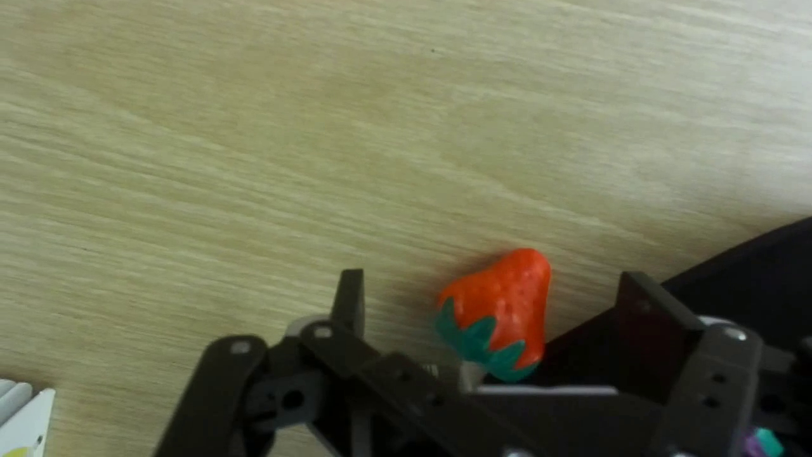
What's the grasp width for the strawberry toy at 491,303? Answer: 3.9 cm or so.
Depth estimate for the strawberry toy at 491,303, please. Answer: I'd estimate 16.4 cm.
